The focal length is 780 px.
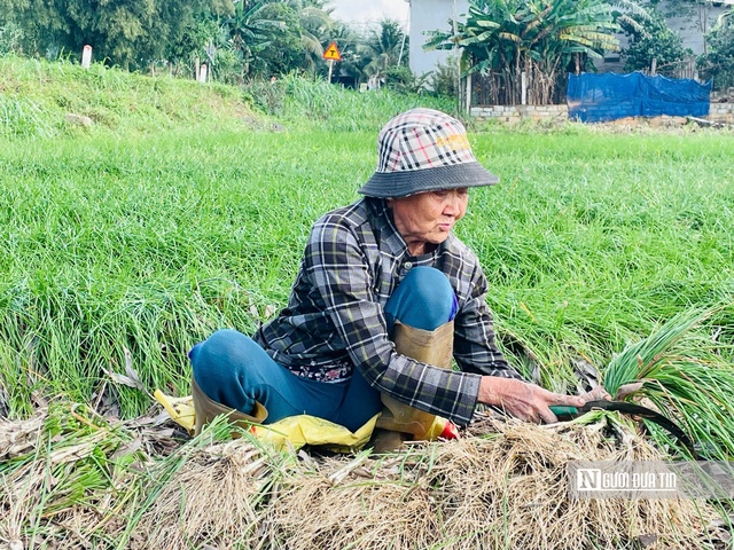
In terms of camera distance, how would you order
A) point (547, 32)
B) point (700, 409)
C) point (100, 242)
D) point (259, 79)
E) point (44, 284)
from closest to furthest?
1. point (700, 409)
2. point (44, 284)
3. point (100, 242)
4. point (547, 32)
5. point (259, 79)

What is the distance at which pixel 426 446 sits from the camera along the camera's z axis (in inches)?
79.5

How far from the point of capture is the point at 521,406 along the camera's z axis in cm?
189

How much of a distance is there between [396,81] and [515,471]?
2404cm

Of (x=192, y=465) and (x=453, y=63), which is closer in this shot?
(x=192, y=465)

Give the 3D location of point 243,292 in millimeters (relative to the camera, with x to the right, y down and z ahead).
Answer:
(-494, 71, 3113)

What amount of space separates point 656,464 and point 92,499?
132 centimetres

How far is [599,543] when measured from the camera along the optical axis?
1.71 m

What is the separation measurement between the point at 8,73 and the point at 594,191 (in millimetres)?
8252

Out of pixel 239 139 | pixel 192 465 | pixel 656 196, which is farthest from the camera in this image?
pixel 239 139

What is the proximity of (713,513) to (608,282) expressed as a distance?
1513 millimetres

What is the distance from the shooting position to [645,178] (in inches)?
233

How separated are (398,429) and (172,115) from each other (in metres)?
11.2

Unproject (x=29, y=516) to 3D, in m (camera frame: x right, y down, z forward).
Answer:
(-0.74, 0.53, 1.70)

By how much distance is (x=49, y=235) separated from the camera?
3627 mm

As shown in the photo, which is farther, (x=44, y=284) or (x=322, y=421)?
(x=44, y=284)

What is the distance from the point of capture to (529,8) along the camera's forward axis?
18938 millimetres

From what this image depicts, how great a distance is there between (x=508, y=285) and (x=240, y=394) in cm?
167

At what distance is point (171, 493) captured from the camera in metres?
1.75

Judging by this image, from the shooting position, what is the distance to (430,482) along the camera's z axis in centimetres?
178

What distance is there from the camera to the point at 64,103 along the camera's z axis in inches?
407

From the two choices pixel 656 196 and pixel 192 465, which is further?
pixel 656 196

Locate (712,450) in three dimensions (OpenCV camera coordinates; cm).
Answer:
(94, 48, 212)
